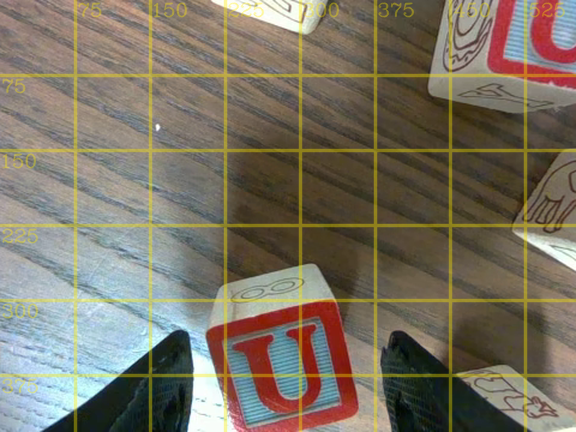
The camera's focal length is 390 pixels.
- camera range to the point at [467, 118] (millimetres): 113
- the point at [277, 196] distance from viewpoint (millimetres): 113
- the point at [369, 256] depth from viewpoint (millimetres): 117
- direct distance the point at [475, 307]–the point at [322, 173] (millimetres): 65
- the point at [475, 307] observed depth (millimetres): 122
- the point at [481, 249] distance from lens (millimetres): 119
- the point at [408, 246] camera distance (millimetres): 117
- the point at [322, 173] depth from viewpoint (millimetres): 113
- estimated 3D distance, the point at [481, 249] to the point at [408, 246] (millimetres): 23
